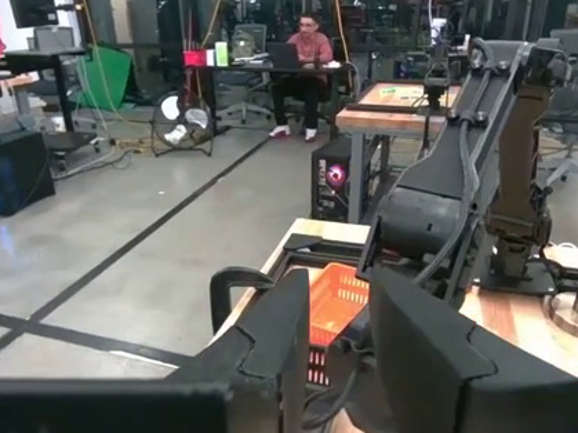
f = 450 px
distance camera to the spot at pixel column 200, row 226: 3.0m
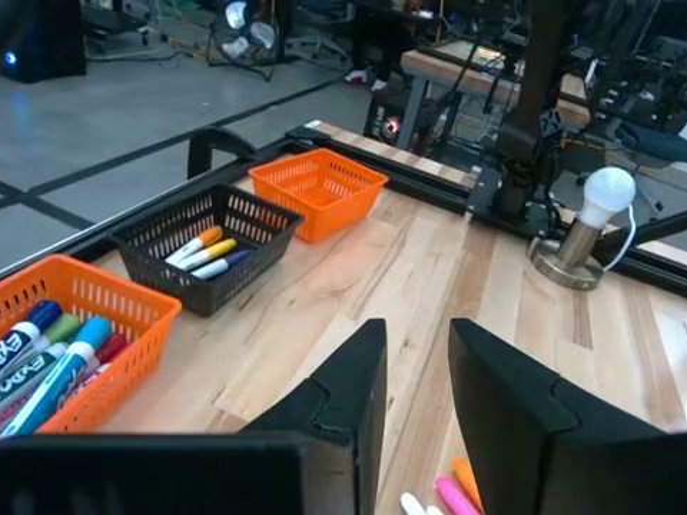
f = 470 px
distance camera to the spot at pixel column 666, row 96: 1.6m
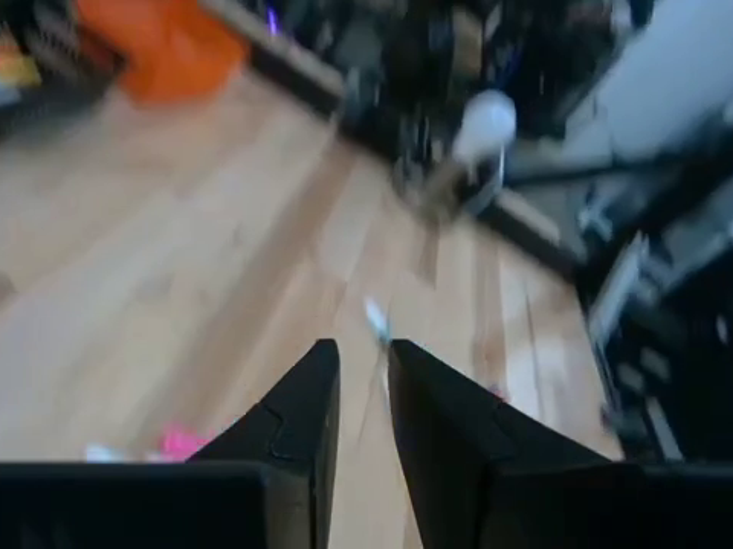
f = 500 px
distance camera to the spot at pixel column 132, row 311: 0.3m
